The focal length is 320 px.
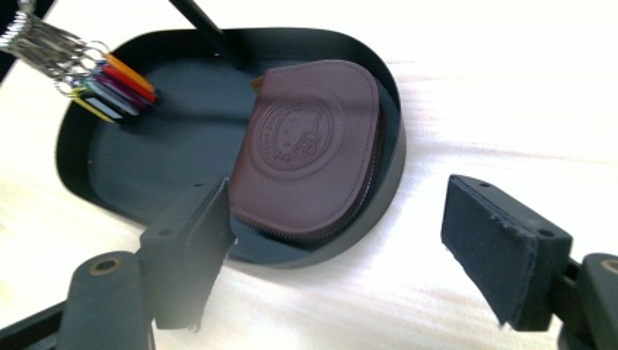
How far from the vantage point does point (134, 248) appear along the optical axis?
235 millimetres

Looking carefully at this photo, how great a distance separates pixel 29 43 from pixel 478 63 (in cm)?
28.8

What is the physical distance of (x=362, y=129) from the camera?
0.173 metres

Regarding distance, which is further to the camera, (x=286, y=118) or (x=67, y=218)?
(x=67, y=218)

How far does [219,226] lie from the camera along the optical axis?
0.090m

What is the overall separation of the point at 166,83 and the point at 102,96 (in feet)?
0.178

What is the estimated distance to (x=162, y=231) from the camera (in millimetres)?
69

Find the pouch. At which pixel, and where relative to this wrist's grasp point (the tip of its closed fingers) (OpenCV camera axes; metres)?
(314, 146), offset (-0.006, -0.022, 0.068)

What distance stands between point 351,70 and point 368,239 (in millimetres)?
98

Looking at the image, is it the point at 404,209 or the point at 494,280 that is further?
the point at 404,209

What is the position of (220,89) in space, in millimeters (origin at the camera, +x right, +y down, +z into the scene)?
(-71, -69, 258)

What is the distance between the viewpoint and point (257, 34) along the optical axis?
0.744 ft

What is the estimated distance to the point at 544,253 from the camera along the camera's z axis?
6.5 cm

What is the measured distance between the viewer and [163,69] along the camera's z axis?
0.972 ft

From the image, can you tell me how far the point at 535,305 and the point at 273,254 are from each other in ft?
0.472

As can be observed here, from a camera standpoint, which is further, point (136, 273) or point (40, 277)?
point (40, 277)

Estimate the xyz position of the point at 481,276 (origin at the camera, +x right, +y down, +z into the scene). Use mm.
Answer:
(46, 27, 83)

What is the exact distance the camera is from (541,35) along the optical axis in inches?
7.11
